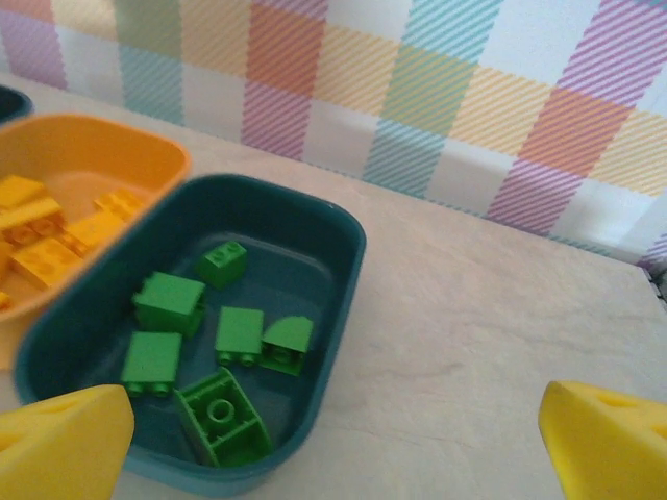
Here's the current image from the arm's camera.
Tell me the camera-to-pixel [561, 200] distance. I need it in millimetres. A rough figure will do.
520 mm.
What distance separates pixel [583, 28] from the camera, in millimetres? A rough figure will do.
412 mm.
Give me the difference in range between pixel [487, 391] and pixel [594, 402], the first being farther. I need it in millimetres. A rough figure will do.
252 mm.
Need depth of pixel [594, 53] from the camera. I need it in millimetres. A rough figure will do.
422 mm.
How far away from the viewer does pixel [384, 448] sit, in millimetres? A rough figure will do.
277 mm.
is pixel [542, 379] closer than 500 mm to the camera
Yes.
